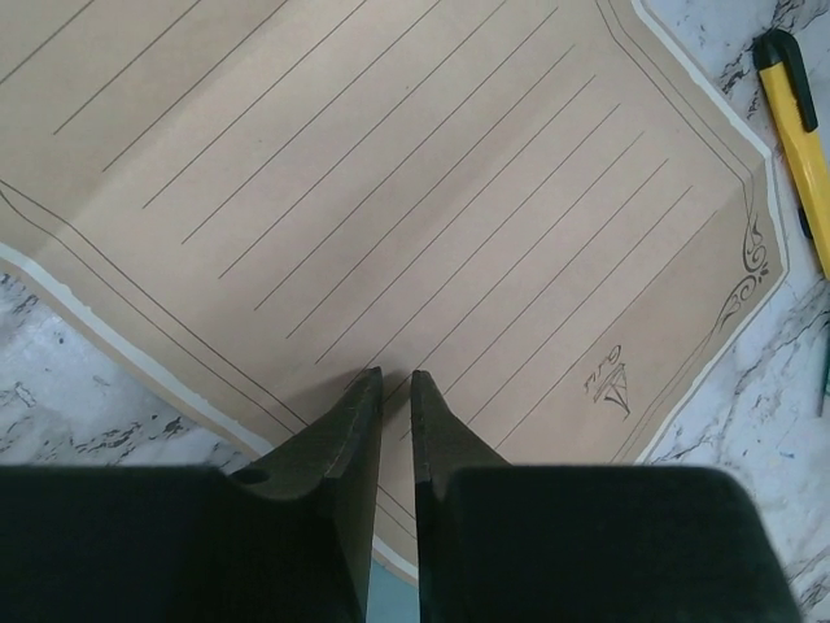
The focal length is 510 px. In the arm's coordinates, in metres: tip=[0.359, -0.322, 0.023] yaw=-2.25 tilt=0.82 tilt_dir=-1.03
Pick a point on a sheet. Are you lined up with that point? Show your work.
Sheet: pixel (275, 197)
Where the gripper would land if lowered straight down: (389, 377)
Offset right in the image ≈ -0.032 m
Offset up in the image ≈ 0.052 m
Image right, in the arm's axes = (cos(yaw), sin(yaw)) = (cos(-2.25), sin(-2.25)) = (-0.628, -0.778)
Image up, in the arm's axes = (-sin(yaw), cos(yaw)) = (0.778, -0.628)
Move = offset right × image right + offset up × image up = -0.032 × (-0.628, -0.778) + 0.052 × (0.778, -0.628) = (0.061, -0.008) m
Target = tip + move = (0.359, -0.322) + (0.061, -0.008) = (0.420, -0.330) m
Distance to move = √(0.061² + (-0.008)²) = 0.062 m
Lined up (within 0.02 m)? 0.062 ≥ 0.02, so no
